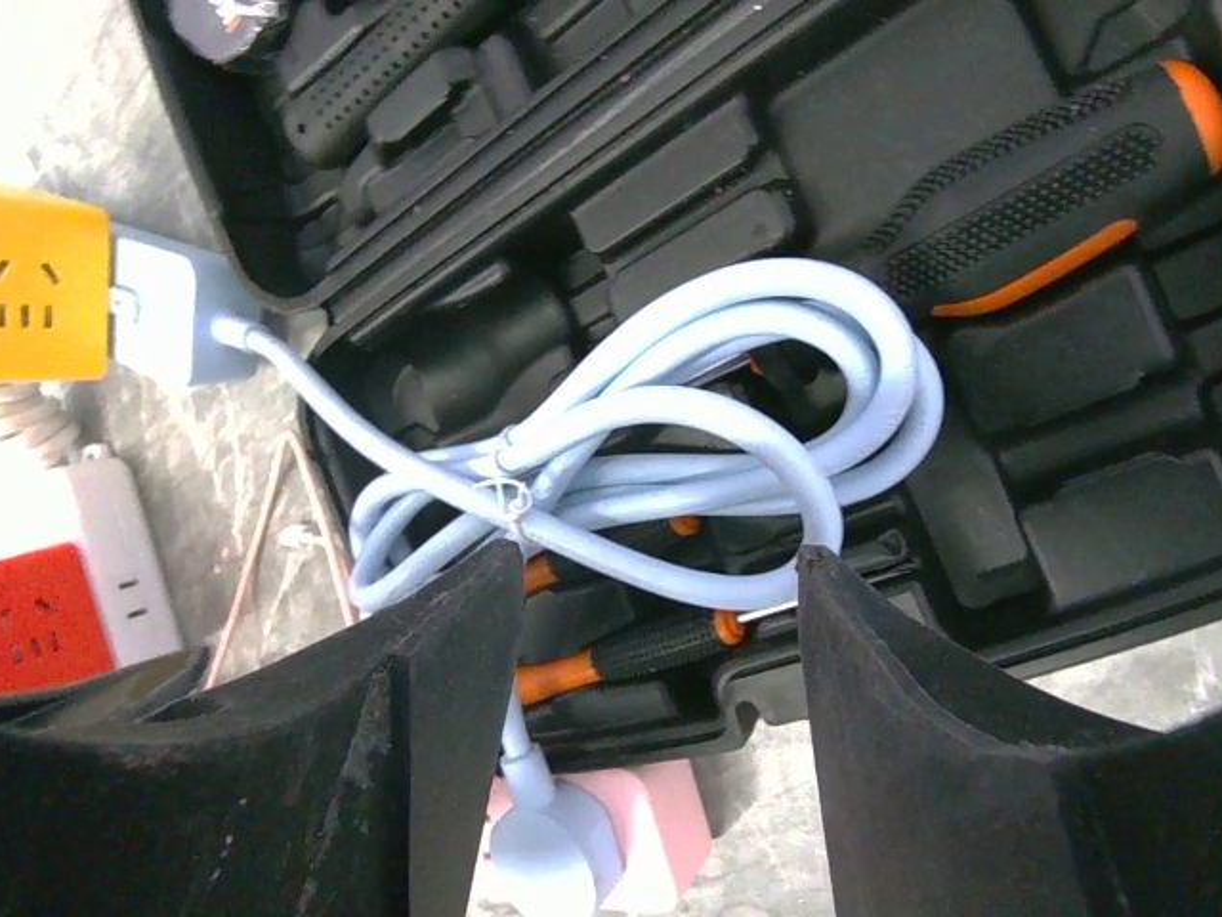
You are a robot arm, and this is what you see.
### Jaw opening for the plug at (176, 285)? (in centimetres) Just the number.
5.2

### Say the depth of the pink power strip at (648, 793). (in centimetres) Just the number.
22.2

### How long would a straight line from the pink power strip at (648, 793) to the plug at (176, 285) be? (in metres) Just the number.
0.221

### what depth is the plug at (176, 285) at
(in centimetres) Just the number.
27.1

